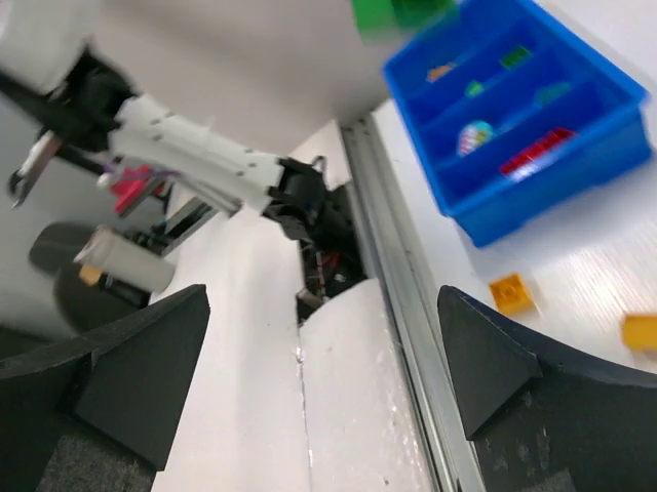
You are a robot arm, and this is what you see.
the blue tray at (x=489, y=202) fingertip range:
29.3 cm.
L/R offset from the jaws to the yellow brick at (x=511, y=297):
Right 17.3 cm.
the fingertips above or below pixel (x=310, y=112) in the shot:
Below.
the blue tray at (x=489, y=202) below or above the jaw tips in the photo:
Above.
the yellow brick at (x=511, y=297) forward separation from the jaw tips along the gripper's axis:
12.9 cm.
